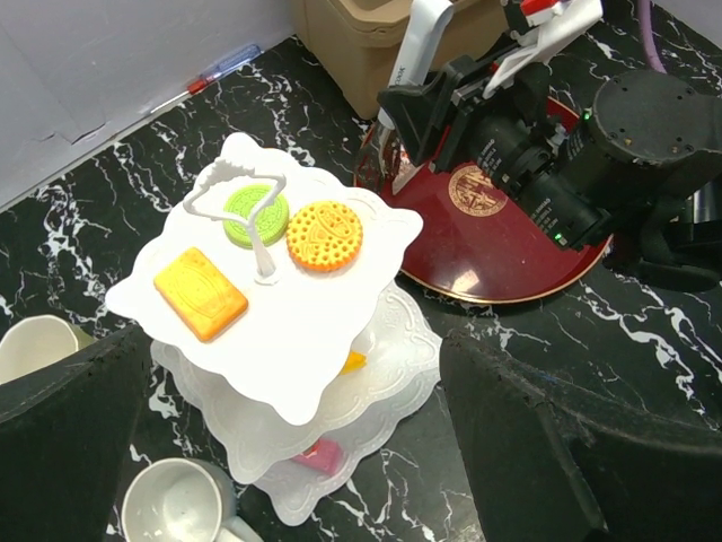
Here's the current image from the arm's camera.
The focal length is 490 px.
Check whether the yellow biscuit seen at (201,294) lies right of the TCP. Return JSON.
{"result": false}
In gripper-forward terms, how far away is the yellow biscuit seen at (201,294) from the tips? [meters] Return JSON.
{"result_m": 0.099}
